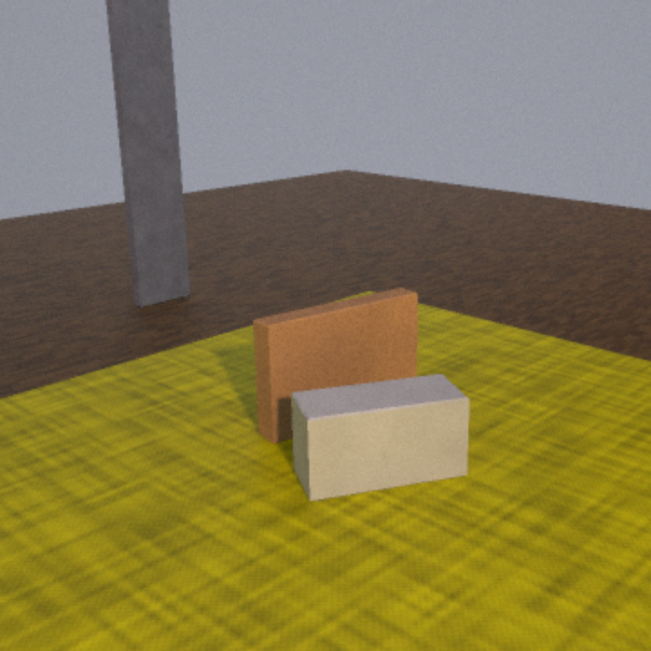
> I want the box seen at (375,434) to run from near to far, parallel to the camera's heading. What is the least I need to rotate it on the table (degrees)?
76
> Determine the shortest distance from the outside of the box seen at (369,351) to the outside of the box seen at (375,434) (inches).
1.0
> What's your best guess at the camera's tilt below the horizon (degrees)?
18
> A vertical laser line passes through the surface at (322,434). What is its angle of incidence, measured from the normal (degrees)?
90
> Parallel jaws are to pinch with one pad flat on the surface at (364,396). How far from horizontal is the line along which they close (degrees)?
90
